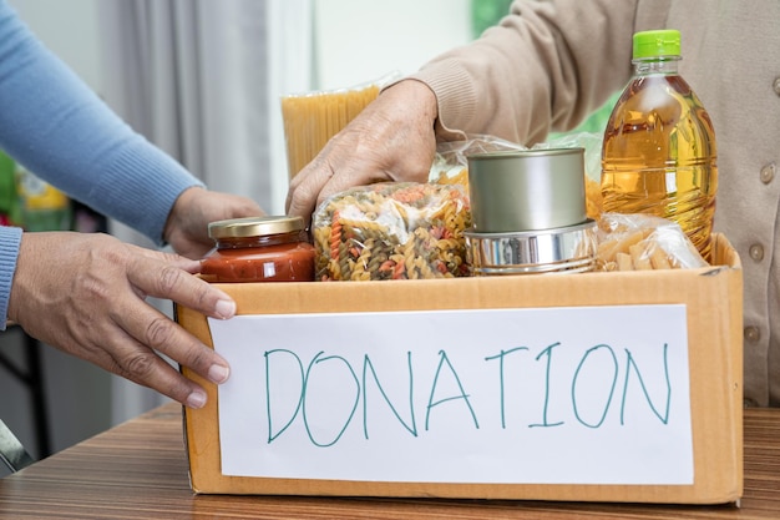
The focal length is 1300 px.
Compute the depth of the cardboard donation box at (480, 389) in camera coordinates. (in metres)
0.885 m
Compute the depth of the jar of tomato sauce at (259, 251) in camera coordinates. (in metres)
0.949 m
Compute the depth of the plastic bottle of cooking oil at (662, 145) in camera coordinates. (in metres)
0.975 m
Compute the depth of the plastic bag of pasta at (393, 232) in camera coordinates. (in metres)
0.943 m
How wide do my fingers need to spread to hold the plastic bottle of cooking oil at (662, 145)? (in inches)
3.4 in
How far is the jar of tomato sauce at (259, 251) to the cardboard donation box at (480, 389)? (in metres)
0.194 m
